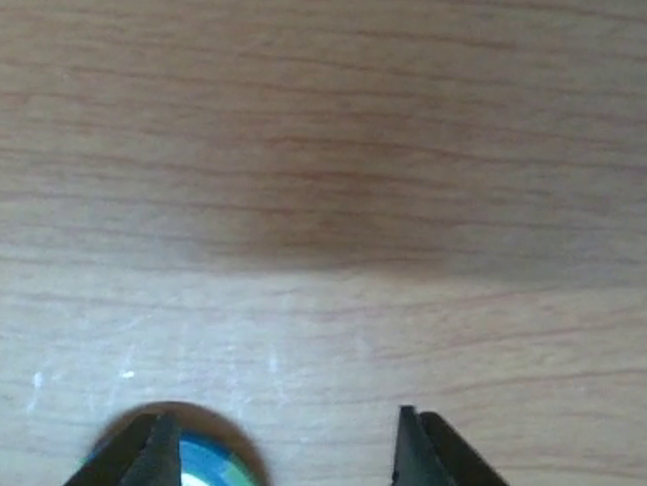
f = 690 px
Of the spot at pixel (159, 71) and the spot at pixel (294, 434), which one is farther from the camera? the spot at pixel (294, 434)
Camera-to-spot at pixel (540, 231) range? 12.2cm
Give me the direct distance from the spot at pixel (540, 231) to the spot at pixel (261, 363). 5.6cm
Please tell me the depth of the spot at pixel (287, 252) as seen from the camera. 12.4cm
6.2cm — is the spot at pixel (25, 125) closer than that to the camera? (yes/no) no
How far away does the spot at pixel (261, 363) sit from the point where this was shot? 13.1cm
